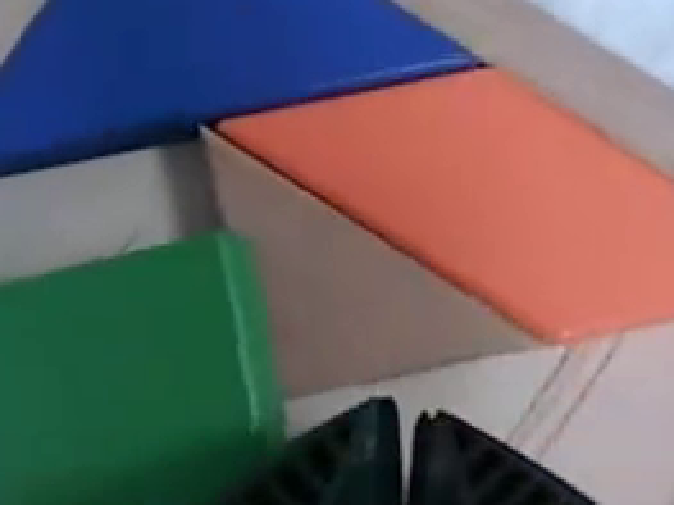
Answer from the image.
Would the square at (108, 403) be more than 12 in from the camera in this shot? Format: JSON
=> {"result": false}
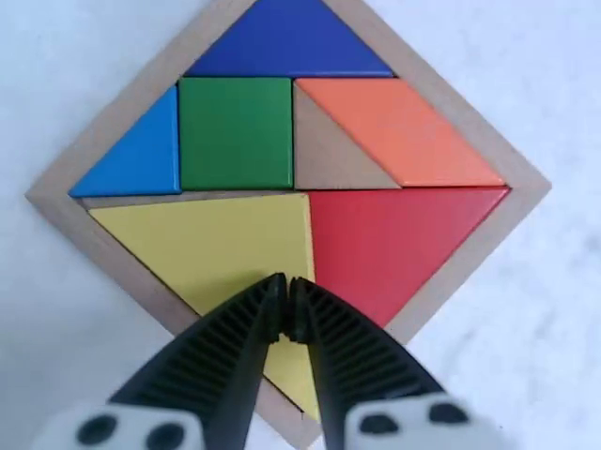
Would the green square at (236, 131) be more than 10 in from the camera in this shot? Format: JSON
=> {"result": false}
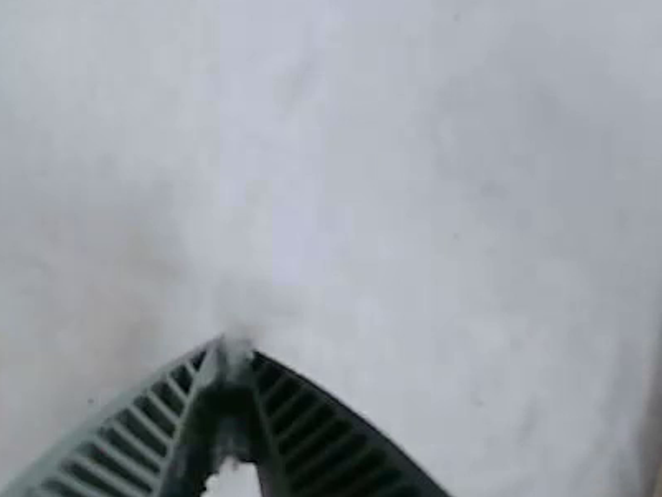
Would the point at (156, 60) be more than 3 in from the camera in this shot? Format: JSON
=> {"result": true}
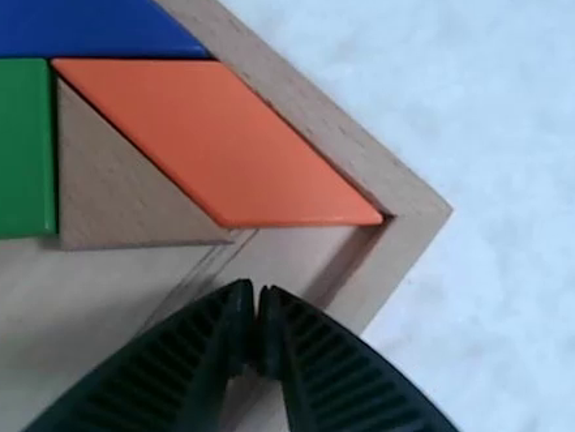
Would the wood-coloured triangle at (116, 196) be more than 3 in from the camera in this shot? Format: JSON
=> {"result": true}
